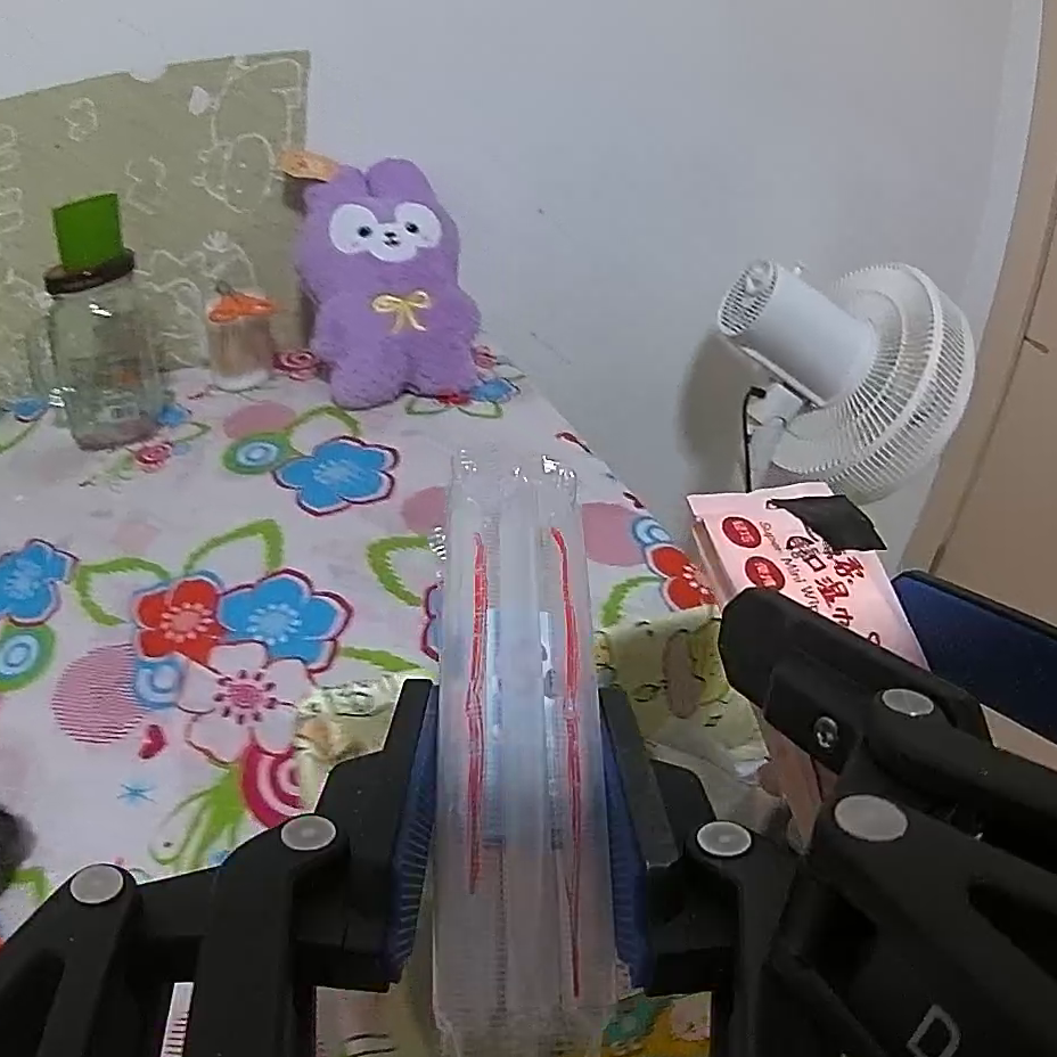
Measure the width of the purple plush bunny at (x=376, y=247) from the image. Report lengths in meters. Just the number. 0.118
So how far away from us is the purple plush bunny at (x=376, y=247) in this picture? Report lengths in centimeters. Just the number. 51.7
